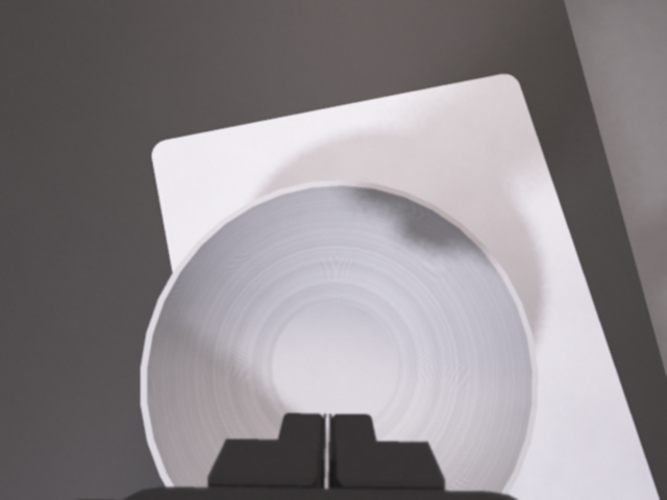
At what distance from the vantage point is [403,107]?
363 millimetres

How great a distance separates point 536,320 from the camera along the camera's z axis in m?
0.34

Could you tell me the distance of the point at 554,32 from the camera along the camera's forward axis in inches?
15.08

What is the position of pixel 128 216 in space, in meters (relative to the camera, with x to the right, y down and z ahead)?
(-0.140, -0.023, 0.337)

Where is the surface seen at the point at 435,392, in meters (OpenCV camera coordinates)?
(0.063, 0.089, 0.308)

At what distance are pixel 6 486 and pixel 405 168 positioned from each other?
1.070 feet

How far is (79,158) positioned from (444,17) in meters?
0.29

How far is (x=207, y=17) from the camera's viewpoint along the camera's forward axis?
0.37m

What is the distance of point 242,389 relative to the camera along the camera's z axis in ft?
1.00

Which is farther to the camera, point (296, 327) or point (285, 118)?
point (285, 118)

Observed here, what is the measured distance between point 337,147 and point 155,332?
18.1 cm

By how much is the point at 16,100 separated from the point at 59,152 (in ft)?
0.17

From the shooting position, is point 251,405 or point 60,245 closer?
point 251,405

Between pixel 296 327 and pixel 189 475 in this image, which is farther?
pixel 296 327

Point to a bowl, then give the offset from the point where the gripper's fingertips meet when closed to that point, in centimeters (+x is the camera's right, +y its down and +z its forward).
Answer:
(341, 334), offset (0.7, -0.5, 17.0)

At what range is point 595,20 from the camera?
1362 mm

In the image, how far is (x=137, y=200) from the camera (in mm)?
340

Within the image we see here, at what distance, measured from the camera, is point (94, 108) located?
0.35 m
